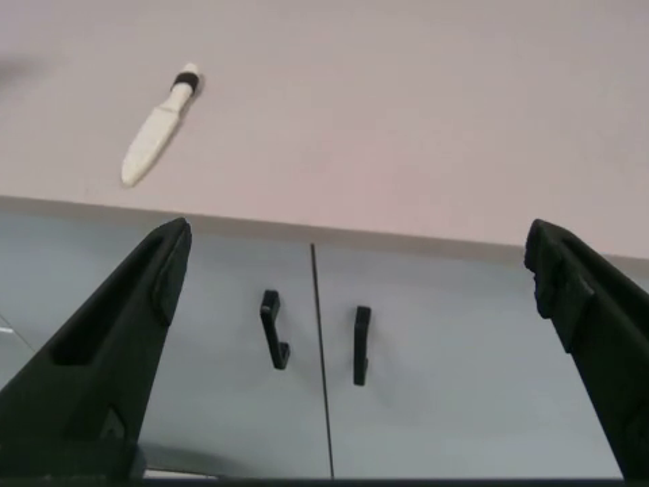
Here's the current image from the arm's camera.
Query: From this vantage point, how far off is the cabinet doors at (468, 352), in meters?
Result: 0.374 meters
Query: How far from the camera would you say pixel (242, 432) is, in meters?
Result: 0.616 meters
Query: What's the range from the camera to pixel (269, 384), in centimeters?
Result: 49.0 centimeters
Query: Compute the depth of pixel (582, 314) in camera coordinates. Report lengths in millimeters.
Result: 95 millimeters
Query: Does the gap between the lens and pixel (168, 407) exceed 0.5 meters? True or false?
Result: True
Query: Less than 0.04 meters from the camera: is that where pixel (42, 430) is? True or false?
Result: False
